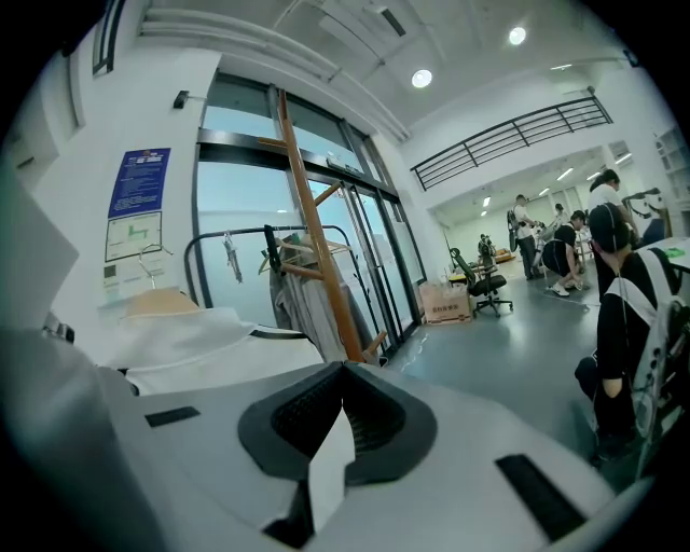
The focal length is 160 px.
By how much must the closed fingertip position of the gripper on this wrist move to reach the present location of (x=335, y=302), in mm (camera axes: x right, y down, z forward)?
(-13, -4, 241)

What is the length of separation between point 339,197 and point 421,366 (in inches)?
87.24

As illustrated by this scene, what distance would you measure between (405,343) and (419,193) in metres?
3.820

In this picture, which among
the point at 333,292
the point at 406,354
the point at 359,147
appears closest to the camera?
the point at 333,292

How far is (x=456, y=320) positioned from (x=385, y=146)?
4.121 meters

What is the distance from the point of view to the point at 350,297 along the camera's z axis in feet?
2.730

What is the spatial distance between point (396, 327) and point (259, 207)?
2.081 metres

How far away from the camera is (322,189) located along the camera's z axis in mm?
1781

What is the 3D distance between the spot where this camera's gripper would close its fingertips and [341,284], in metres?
0.721

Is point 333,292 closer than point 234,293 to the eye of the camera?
Yes

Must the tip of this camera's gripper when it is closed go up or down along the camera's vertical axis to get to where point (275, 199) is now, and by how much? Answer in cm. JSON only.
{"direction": "up", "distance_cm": 79.5}

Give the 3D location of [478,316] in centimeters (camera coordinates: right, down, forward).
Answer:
(207.7, 57.6, 210.2)

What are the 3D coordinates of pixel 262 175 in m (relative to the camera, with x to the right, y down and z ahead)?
(-0.790, -1.002, 1.310)

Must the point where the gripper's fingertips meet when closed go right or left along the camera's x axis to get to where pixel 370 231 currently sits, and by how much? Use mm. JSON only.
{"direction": "right", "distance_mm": 348}

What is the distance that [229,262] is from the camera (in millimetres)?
797

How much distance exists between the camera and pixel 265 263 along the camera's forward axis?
935mm

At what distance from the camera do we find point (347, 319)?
0.349 meters

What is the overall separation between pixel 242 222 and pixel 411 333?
101.62 inches

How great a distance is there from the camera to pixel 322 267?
349 millimetres

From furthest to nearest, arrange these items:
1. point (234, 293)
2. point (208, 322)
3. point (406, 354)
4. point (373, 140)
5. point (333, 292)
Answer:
point (373, 140) > point (406, 354) > point (234, 293) > point (333, 292) > point (208, 322)

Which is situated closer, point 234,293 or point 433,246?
point 234,293

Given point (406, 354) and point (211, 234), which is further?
point (406, 354)

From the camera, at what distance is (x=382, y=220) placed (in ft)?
8.575

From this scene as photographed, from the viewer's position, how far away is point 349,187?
2075 millimetres

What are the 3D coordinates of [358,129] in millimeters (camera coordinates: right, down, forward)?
(324, -3617, 3116)

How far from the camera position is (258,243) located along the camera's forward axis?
1024mm

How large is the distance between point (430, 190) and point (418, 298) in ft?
10.185
